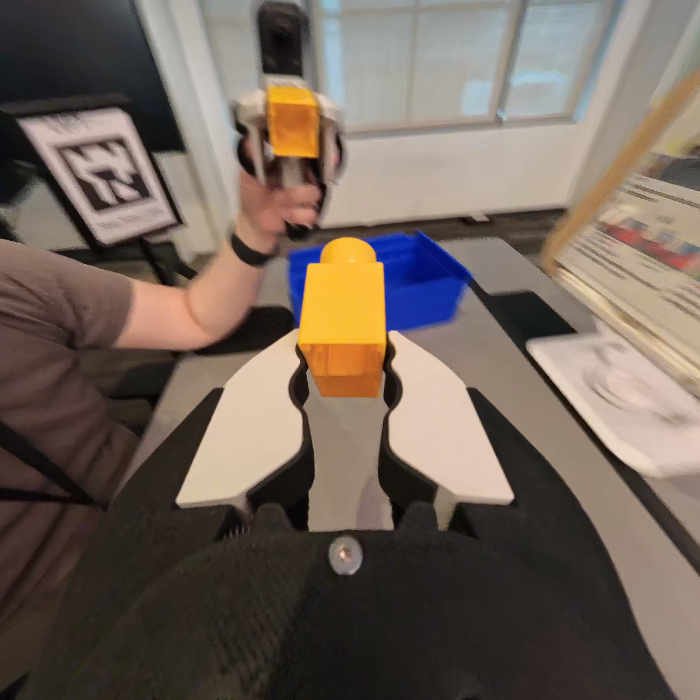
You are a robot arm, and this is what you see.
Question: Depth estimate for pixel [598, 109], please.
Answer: It's roughly 98.5 in from the lens.

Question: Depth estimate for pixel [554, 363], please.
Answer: It's roughly 17.9 in from the lens.

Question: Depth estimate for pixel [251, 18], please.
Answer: It's roughly 79.3 in from the lens.

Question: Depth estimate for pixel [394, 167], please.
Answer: It's roughly 103.4 in from the lens.

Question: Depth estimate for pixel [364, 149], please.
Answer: It's roughly 99.0 in from the lens.

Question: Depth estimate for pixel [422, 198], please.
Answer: It's roughly 111.3 in from the lens.

